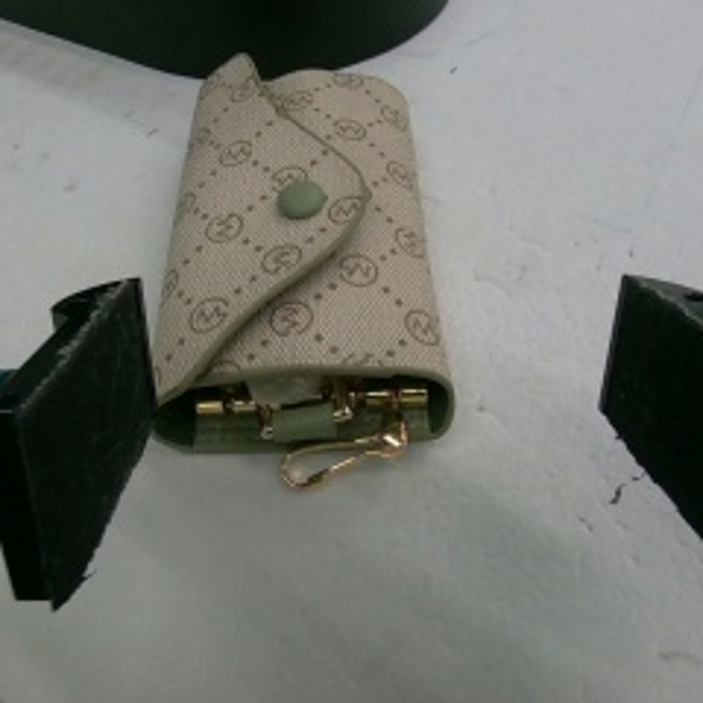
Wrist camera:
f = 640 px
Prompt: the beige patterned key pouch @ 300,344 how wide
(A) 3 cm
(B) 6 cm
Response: B

